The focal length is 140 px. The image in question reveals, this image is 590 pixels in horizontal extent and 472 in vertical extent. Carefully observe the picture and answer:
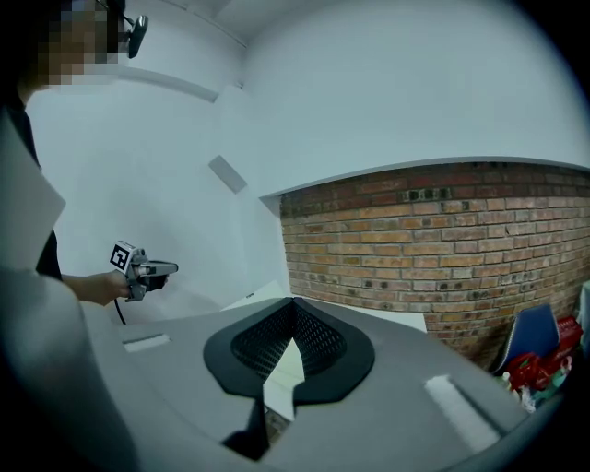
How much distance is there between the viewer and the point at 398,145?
362 mm

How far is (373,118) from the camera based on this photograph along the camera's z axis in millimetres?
384

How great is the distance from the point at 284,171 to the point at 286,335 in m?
0.66

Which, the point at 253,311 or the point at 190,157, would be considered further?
the point at 190,157

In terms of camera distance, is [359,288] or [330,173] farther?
[359,288]

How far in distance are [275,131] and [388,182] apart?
61.1 cm

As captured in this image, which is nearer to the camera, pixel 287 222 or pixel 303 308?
pixel 303 308

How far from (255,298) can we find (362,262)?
1.723 ft

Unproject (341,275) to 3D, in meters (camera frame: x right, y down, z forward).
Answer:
(0.249, 0.237, 0.705)

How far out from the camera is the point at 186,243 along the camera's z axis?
23.00 inches

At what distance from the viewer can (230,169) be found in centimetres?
64.6

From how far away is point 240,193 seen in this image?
784 mm

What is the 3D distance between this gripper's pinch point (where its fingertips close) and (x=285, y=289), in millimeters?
873

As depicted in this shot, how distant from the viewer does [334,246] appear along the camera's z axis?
711 mm

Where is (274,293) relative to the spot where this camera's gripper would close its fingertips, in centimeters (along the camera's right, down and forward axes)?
(-9.2, 24.2, 50.9)

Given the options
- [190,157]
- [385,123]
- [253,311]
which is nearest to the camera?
[253,311]

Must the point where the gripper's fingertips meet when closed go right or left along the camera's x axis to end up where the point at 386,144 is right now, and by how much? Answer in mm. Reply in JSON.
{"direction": "right", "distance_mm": 325}

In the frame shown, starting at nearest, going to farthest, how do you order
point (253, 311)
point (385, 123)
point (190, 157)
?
1. point (253, 311)
2. point (385, 123)
3. point (190, 157)

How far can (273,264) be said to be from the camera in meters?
0.84

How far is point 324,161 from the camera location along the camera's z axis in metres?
0.52

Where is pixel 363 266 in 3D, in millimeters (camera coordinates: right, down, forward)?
(338, 177, 633)

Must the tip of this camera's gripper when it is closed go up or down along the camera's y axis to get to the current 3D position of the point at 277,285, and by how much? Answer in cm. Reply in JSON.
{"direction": "down", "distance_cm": 21.6}

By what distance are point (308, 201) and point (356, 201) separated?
0.857 ft

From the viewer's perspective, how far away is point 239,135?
0.66 m

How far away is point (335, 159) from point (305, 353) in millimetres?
578

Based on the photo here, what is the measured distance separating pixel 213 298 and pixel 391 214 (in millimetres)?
994

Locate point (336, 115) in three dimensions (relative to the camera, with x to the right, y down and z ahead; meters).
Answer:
(0.169, -0.470, 0.455)
